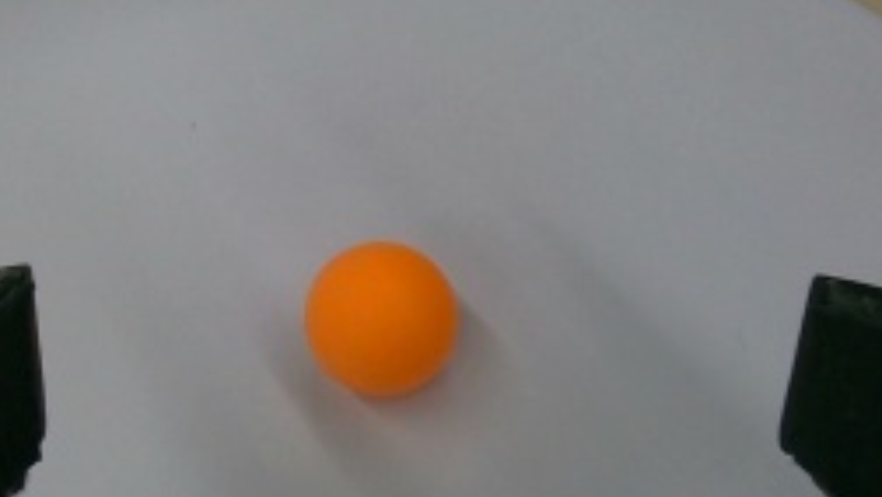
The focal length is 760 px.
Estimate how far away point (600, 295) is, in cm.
22.2
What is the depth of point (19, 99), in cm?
26.7
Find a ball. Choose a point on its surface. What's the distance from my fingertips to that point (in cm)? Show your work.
Where the fingertips would meet: at (394, 292), depth: about 11.2 cm
Ball: at (383, 320), depth: about 18.3 cm
Forward = object depth - fingertip depth = 18.3 - 11.2 = 7.1 cm
Right of the fingertips: about 0.3 cm
Down from the fingertips: about 1.2 cm
Straight-line distance = sqrt(forward^2 + right^2 + down^2) = sqrt(7.1^2 + 0.3^2 + 1.2^2) = 7.2 cm
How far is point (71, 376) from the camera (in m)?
0.211
